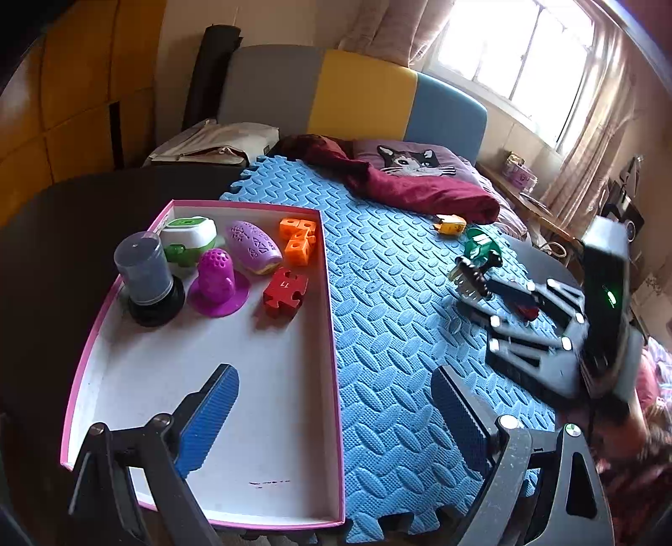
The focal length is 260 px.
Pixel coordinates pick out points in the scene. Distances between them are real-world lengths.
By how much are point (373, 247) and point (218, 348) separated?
0.220 metres

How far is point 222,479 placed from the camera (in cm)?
12.3

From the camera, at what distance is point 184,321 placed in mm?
191

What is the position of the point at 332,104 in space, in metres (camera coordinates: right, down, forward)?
(-0.005, -0.712, 0.780)

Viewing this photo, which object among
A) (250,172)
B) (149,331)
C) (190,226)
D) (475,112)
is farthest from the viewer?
(475,112)

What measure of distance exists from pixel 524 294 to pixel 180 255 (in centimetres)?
31.1

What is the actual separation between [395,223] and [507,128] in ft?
4.637

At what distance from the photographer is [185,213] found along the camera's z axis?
0.263m

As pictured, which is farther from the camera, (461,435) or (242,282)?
(242,282)

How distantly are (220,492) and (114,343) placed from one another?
0.483ft

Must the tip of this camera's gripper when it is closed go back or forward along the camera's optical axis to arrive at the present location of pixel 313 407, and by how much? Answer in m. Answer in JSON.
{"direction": "forward", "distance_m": 0.042}

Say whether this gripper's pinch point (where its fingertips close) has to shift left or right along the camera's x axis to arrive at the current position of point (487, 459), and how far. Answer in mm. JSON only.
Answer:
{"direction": "right", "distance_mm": 48}

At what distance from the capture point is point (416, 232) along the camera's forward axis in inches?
14.88

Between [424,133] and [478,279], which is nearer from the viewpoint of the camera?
[478,279]

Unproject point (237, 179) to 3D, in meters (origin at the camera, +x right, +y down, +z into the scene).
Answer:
(-0.163, -0.194, 0.388)

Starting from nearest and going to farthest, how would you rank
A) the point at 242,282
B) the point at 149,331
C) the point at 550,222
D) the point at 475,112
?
the point at 149,331 → the point at 242,282 → the point at 475,112 → the point at 550,222

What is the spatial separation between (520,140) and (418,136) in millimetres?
878

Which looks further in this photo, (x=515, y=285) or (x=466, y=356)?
(x=466, y=356)

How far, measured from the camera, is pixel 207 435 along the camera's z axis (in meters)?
0.076

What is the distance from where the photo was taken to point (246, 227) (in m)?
0.243

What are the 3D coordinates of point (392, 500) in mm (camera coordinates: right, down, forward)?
(41, 147, 136)

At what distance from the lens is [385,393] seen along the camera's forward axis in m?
0.194

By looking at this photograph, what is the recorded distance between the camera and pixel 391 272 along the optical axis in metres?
0.296

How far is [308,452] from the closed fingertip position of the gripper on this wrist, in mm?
76

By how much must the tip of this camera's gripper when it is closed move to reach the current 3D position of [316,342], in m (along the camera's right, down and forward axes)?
(-0.014, 0.005, 0.079)

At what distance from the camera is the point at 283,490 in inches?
5.03

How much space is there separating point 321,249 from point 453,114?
3.375 feet
